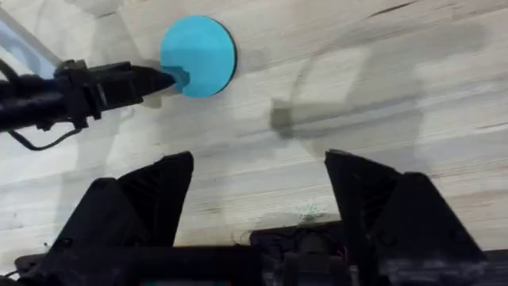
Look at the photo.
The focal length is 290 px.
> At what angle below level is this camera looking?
72 deg
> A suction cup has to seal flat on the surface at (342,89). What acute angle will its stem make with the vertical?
0 deg
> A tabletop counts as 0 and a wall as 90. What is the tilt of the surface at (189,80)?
2 deg
